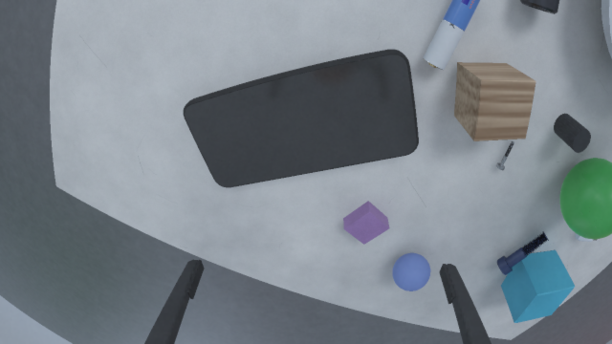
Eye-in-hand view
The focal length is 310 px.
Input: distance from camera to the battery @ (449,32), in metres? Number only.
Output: 0.145
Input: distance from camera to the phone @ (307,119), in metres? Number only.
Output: 0.189
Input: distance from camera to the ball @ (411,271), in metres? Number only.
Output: 0.236
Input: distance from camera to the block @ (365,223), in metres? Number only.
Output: 0.228
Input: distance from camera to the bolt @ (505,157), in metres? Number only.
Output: 0.194
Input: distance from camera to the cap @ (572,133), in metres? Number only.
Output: 0.159
